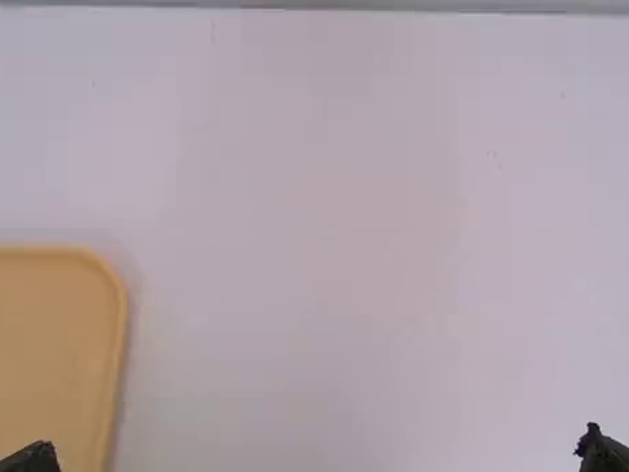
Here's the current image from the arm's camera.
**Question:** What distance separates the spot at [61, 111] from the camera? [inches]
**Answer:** approx. 12.0 inches

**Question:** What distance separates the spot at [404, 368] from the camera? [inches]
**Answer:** approx. 9.3 inches

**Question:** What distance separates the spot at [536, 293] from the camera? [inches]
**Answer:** approx. 10.0 inches

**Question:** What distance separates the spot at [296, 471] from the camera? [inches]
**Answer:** approx. 8.4 inches

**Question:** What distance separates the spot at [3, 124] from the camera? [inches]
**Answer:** approx. 11.8 inches

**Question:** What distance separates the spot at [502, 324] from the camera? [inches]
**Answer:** approx. 9.7 inches

